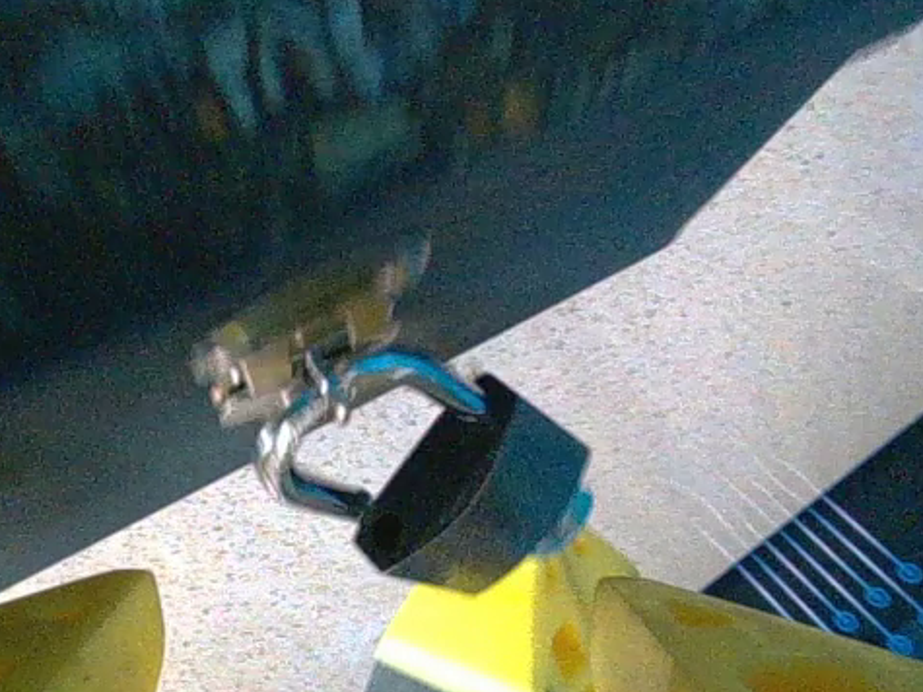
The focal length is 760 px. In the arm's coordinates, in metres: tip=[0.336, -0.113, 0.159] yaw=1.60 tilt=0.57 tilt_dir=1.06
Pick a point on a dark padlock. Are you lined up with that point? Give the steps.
Dark padlock: at (486, 486)
Going straight down, the gripper lands at: (90, 119)
Gap right in the picture ≈ 0.020 m
Gap up in the picture ≈ 0.006 m, after correcting for the viewing angle (in raw pixels, the point is below the landing spot)
Picture right, in the arm's axes = (cos(yaw), sin(yaw)) = (cos(1.60), sin(1.60)) = (-0.029, 1.000)
Picture up, in the arm's axes = (-sin(yaw), cos(yaw)) = (-1.000, -0.029)
Move = gap right · picture right + gap up · picture up = 0.020 · (-0.029, 1.000) + 0.006 · (-1.000, -0.029) = (-0.007, 0.020) m
Target = tip + move = (0.336, -0.113) + (-0.007, 0.020) = (0.329, -0.093) m
Distance to move = √((-0.007)² + 0.020²) = 0.021 m
Lined up (within 0.02 m)? 0.021 ≥ 0.02, so no
